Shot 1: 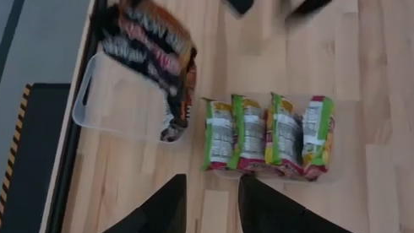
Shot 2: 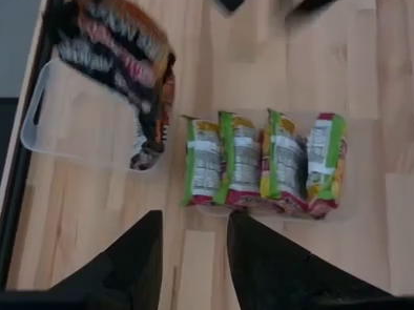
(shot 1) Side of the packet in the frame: right.
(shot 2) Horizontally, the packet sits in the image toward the right.
